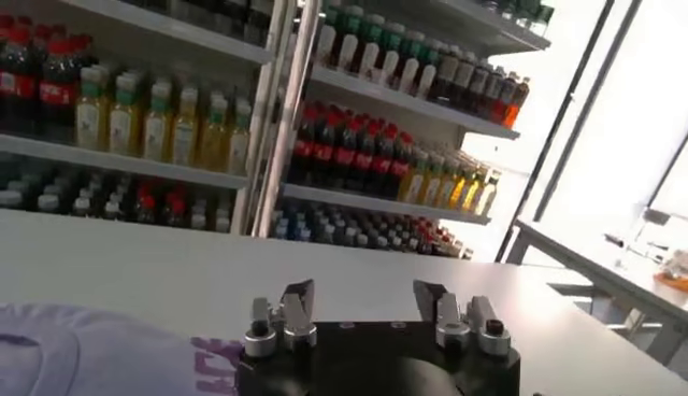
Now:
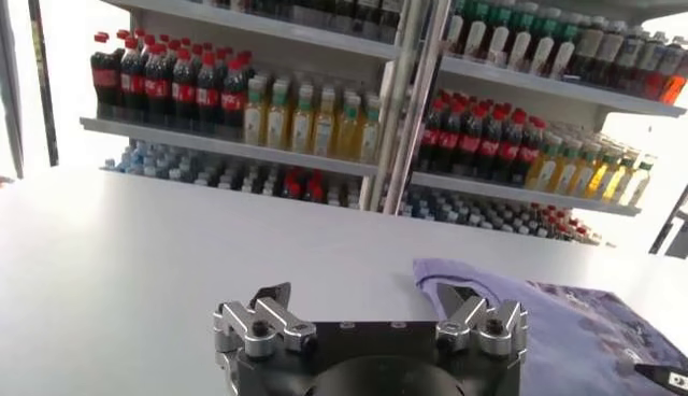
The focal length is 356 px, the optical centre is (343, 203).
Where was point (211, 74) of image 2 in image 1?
[22, 56]
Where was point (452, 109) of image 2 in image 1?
[327, 120]
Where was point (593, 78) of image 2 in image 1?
[452, 100]
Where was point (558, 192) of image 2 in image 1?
[426, 204]
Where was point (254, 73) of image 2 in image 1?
[92, 62]
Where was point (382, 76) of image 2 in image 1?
[257, 82]
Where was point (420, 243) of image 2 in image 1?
[275, 271]
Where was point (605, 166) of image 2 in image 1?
[463, 180]
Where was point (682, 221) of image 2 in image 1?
[518, 228]
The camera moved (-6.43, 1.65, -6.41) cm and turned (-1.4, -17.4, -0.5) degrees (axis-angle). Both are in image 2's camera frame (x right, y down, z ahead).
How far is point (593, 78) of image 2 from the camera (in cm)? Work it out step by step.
Match in image 1: (452, 100)
Lens distortion: small
With the camera's turn undone = (452, 100) rotated by (1.4, 17.4, 0.5) degrees = (590, 75)
Shift in x = 590 - 593 = -3 px, too small to triangulate
Depth ≈ 113.5 cm
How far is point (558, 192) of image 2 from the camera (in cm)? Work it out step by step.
Match in image 1: (426, 204)
Lens distortion: small
With the camera's turn undone = (426, 204) rotated by (1.4, 17.4, 0.5) degrees = (553, 196)
Shift in x = 553 - 558 = -5 px, too small to triangulate
Depth ≈ 122.4 cm
